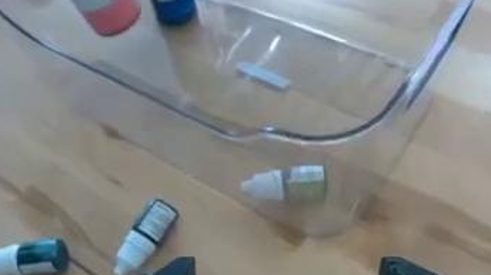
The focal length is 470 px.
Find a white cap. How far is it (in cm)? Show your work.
Location: (263, 185)
Opposite edges: (241, 185), (283, 185)
Span in the image = 283 - 241 = 42 px
True span ≈ 2.5 cm
Distance = focal length * true span / span in the image = 470 * 2.5 / 42 = 28.0 cm
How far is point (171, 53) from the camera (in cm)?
35.5
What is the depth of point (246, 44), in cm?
34.8
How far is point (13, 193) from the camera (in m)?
0.31
